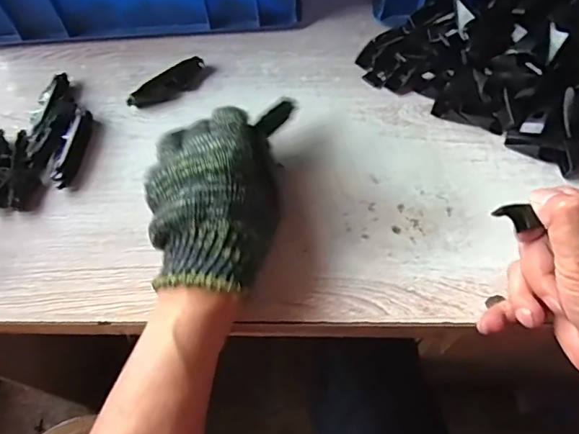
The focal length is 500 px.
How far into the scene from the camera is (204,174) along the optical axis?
345mm

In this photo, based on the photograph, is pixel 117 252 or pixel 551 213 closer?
pixel 551 213

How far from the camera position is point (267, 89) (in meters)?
0.48

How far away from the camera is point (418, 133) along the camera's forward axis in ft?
1.47

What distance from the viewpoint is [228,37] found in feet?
1.66

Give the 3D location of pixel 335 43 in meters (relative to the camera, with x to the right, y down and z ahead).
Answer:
(0.045, -0.172, 0.497)

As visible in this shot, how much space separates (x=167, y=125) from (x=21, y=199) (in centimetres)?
14.2

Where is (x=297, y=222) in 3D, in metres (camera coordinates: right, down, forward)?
(0.006, 0.004, 0.411)

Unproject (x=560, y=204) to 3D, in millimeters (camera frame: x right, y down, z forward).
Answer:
(158, -7, 298)

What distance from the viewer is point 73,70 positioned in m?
0.49

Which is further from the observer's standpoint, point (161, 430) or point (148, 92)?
point (148, 92)

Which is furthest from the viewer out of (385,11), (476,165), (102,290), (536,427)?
(536,427)

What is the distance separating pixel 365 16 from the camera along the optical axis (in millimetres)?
507

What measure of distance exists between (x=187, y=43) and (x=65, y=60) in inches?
4.94

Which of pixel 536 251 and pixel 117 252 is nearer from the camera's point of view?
pixel 536 251

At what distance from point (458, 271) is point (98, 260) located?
285mm

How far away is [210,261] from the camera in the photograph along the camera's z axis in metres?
0.34

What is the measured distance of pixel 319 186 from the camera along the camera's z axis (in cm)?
42.2

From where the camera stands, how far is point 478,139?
44.2cm

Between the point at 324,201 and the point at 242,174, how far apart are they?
0.308 ft

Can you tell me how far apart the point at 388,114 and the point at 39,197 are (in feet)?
1.04

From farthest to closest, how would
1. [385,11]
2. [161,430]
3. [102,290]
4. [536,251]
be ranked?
[385,11]
[102,290]
[536,251]
[161,430]

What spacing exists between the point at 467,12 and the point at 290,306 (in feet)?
0.99
